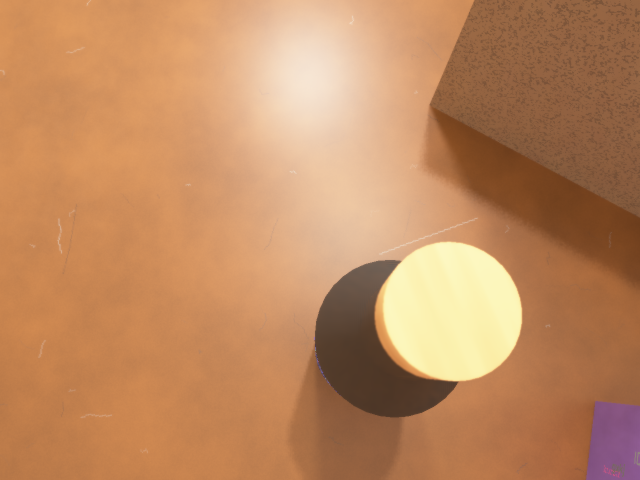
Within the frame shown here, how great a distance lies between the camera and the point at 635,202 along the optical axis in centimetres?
35.0

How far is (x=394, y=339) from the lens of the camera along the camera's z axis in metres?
0.114

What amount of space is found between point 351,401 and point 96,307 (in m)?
0.215

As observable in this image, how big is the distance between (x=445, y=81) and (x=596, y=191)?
0.422 feet

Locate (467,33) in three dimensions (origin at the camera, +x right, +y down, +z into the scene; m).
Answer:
(0.082, -0.115, 0.297)

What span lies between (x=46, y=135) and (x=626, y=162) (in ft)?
1.245

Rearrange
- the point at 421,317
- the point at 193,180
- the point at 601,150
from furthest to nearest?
1. the point at 193,180
2. the point at 601,150
3. the point at 421,317

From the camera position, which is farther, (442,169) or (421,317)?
(442,169)

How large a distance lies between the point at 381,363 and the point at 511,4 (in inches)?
7.94

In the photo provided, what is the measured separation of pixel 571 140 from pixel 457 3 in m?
0.146

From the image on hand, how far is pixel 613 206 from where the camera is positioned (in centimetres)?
36.4

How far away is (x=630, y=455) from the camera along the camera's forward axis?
0.285 m

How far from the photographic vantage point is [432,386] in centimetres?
17.5

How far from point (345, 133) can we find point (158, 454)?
0.241 m

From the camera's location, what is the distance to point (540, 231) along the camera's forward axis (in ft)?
1.179

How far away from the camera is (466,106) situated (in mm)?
358

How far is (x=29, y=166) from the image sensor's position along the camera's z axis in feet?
1.206

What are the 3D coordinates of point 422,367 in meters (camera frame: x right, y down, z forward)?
(0.022, 0.027, 0.113)

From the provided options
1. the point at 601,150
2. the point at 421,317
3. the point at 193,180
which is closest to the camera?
the point at 421,317

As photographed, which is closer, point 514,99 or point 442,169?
point 514,99

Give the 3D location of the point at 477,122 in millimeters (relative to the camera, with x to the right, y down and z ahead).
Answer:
(108, -81, 367)

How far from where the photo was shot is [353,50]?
391mm

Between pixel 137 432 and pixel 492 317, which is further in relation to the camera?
pixel 137 432
